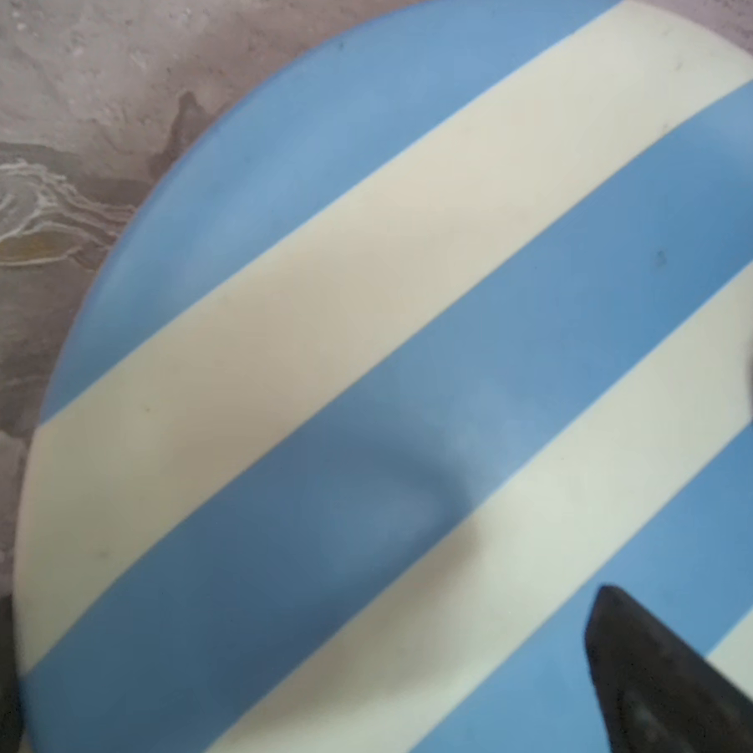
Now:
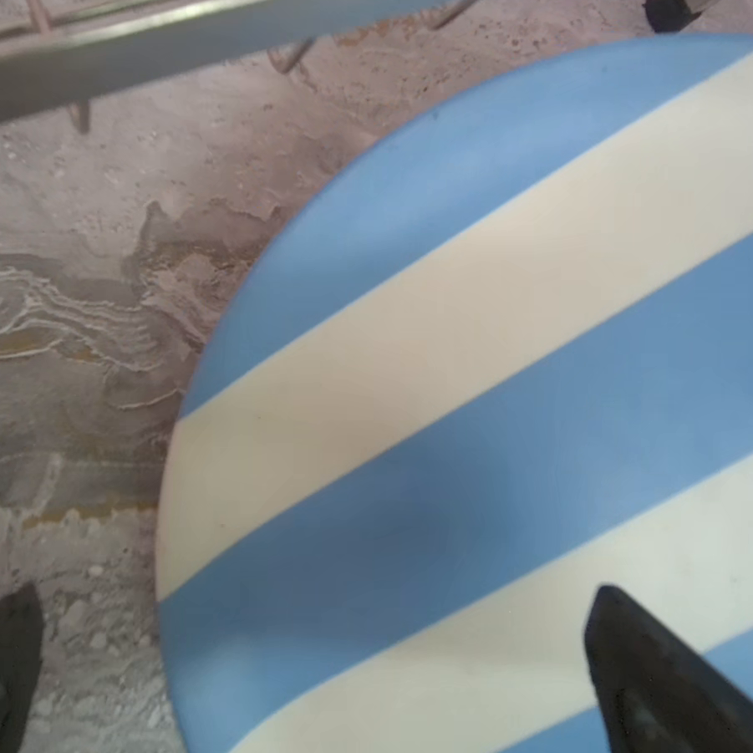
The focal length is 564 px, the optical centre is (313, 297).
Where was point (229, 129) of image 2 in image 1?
[276, 11]
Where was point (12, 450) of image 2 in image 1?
[23, 372]
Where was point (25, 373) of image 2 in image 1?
[38, 285]
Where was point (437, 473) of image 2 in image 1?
moved
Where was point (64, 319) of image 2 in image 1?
[83, 224]
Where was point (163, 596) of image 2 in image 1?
moved
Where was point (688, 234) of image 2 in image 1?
moved
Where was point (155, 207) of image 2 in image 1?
[189, 99]
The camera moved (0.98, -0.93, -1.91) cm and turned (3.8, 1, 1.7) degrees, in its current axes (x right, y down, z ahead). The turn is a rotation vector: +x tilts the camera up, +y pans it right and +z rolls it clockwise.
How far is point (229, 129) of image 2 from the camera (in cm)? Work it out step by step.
Same point in image 1: (276, 11)
Lens distortion: small, but non-square pixels can throw off triangulation
Depth ≈ 14.7 cm
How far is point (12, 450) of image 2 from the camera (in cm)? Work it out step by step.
Same point in image 1: (23, 372)
Lens distortion: small, but non-square pixels can throw off triangulation
Depth ≈ 12.1 cm
